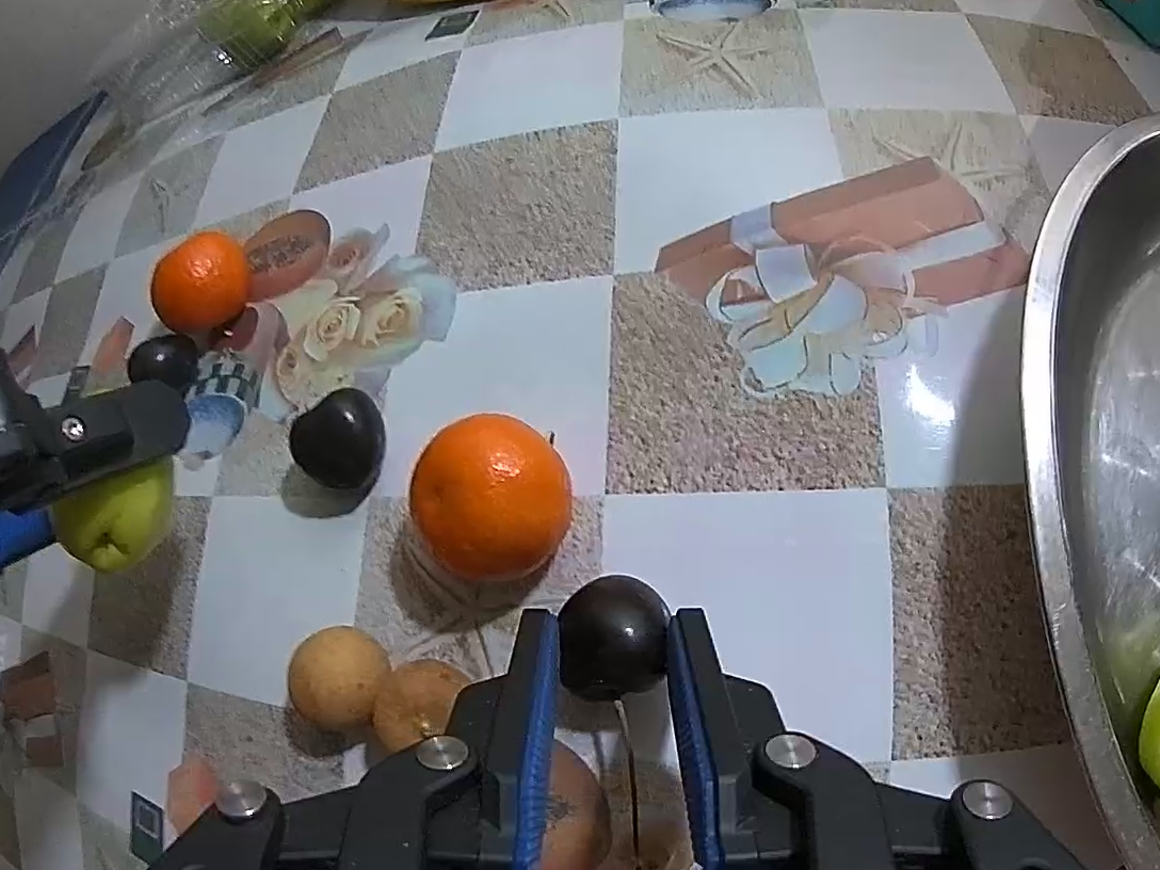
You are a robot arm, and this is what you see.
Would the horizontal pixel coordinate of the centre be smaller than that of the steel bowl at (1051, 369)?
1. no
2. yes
2
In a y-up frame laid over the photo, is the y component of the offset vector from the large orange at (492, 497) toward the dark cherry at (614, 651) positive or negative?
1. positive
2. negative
2
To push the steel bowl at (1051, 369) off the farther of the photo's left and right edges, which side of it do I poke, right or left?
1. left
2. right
2
